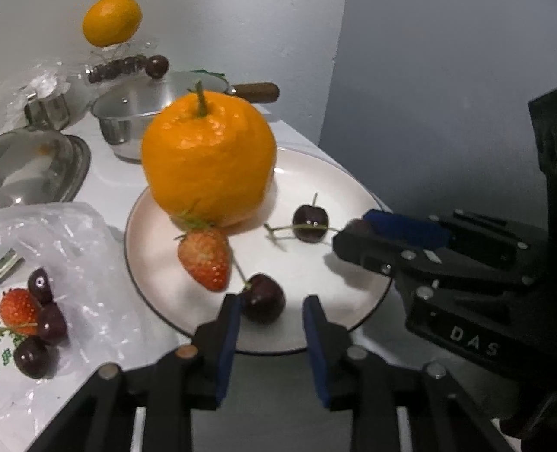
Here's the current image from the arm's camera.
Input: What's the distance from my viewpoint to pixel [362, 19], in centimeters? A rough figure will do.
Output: 32
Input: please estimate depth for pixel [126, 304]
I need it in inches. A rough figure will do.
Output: 4
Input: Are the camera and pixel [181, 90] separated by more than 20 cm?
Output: yes
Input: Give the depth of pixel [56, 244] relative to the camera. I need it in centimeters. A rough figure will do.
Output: 12
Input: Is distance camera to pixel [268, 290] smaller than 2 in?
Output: no
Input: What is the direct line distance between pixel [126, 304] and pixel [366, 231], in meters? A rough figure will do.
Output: 0.14
